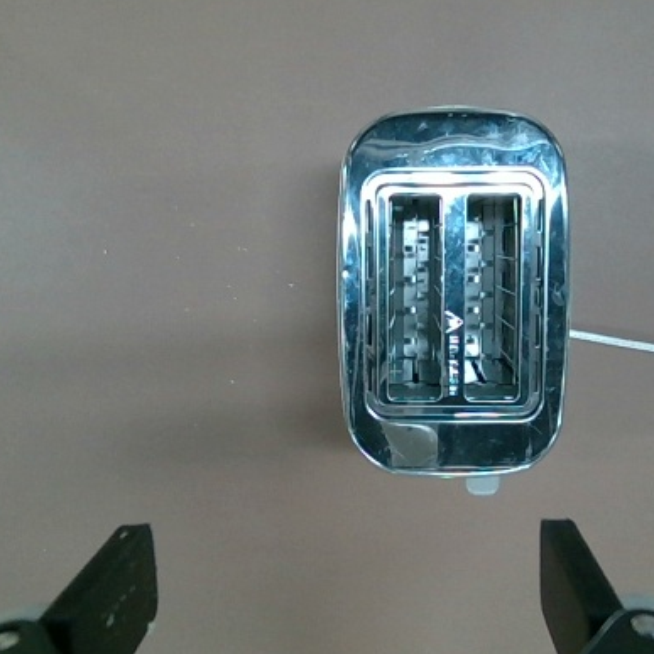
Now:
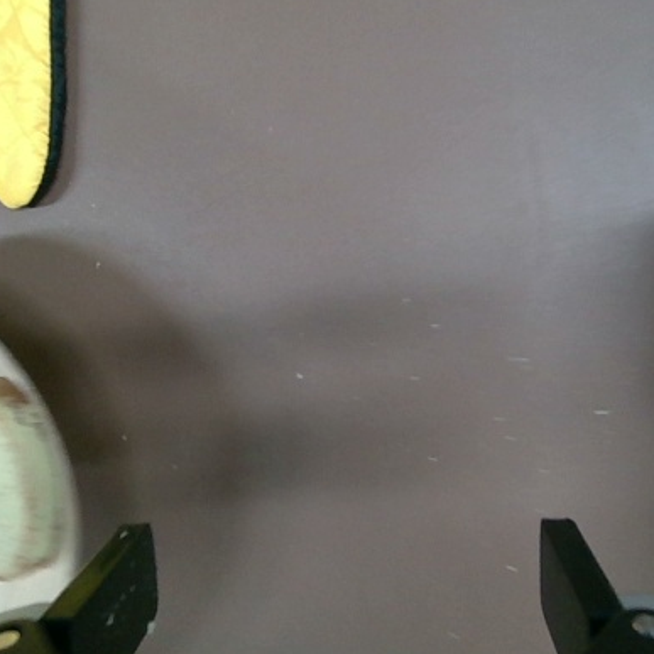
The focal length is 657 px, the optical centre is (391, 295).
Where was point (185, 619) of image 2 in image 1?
[18, 410]
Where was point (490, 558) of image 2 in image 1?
[218, 374]
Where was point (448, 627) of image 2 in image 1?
[190, 418]
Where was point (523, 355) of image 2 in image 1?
[243, 247]
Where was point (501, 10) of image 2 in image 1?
[242, 31]
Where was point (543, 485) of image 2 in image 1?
[252, 329]
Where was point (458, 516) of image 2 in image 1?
[199, 346]
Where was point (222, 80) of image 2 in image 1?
[64, 55]
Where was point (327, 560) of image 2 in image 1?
[114, 372]
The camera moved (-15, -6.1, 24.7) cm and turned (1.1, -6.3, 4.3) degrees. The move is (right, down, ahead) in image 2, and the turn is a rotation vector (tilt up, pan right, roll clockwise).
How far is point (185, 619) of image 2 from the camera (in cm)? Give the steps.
In image 1: (18, 410)
Lens distortion: small
With the camera's turn undone = (18, 410) rotated by (-1.1, 6.3, -4.3) degrees = (116, 440)
Disparity in y = 440 - 619 = -179 px
Pixels from centre = 440 - 295 = 145 px
Depth = (focal length * move down - pixels from centre * move ahead) / disparity = (657 * (-6.1) - 145 * 24.7) / (-179) = (-4007.7 - 3581.5) / (-179) = -7589.2 / (-179) = 42.4 cm
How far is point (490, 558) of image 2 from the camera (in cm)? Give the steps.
In image 1: (218, 374)
Lens distortion: small
With the camera's turn undone = (218, 374) rotated by (-1.1, 6.3, -4.3) degrees = (300, 395)
Disparity in x = 300 - 490 = -190 px
Pixels from centre = 300 - 391 = -91 px
Depth = (focal length * move right - pixels from centre * move ahead) / disparity = (657 * (-15) - (-91) * 24.7) / (-190) = (-9855 - (-2247.7)) / (-190) = -7607.3 / (-190) = 40.0 cm
